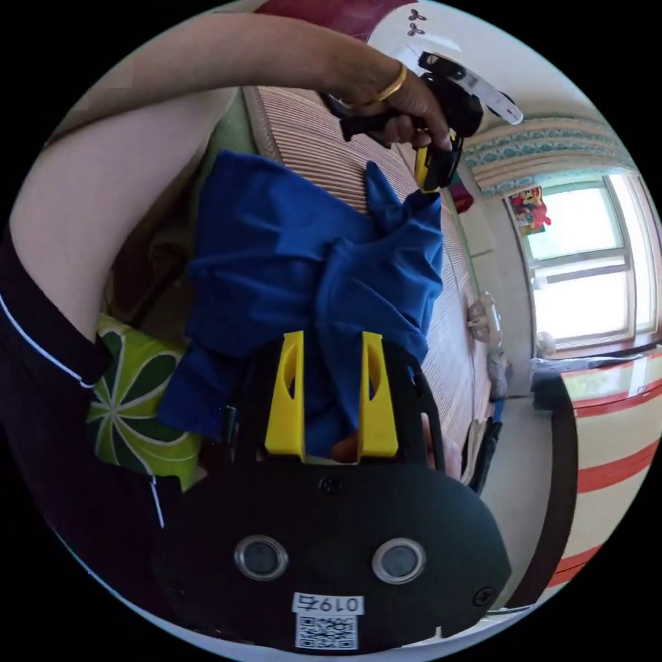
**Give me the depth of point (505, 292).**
177.9 cm.

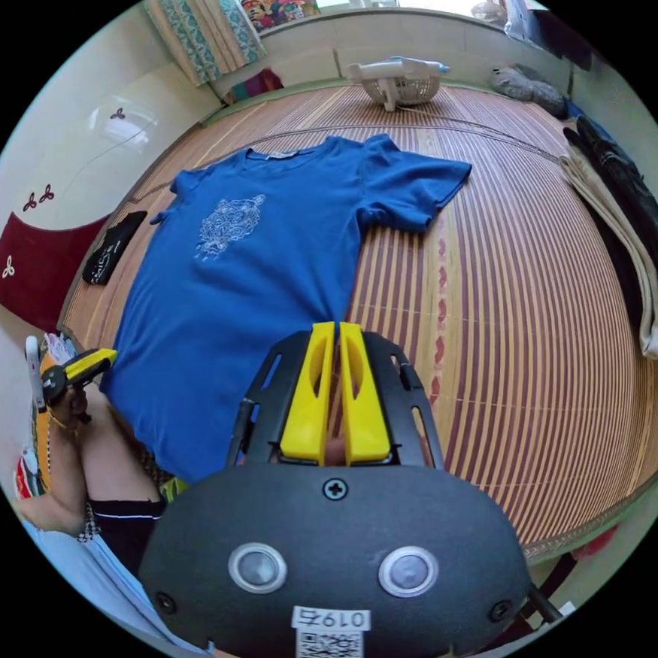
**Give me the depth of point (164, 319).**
39.1 cm.

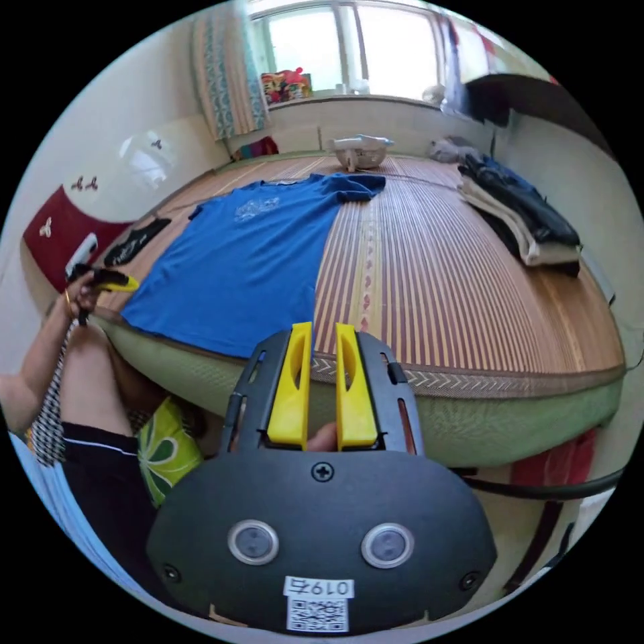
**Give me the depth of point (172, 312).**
39.8 cm.

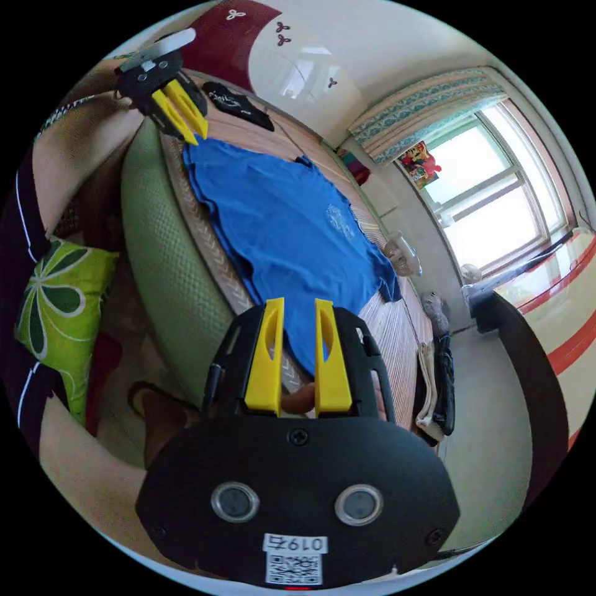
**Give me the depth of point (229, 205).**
32.7 cm.

